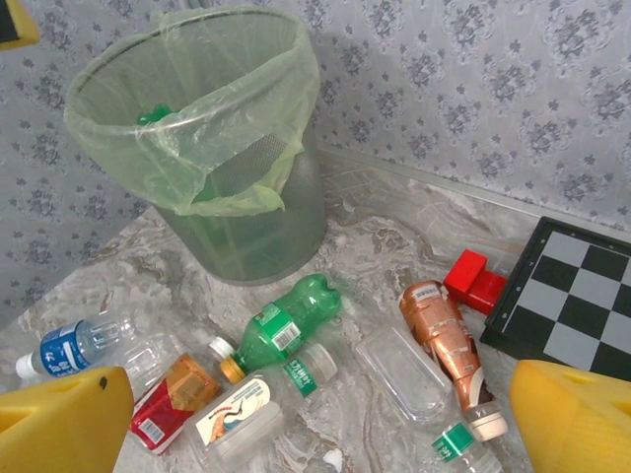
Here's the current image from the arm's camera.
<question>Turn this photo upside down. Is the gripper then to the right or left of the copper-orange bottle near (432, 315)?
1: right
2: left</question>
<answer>1: right</answer>
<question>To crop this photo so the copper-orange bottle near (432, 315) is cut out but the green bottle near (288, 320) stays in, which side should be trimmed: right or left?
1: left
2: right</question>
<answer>2: right</answer>
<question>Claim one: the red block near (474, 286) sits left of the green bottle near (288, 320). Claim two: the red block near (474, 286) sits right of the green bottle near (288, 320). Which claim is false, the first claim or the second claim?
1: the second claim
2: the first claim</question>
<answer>2: the first claim</answer>
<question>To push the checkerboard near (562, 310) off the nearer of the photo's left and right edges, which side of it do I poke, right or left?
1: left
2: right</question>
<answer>1: left</answer>
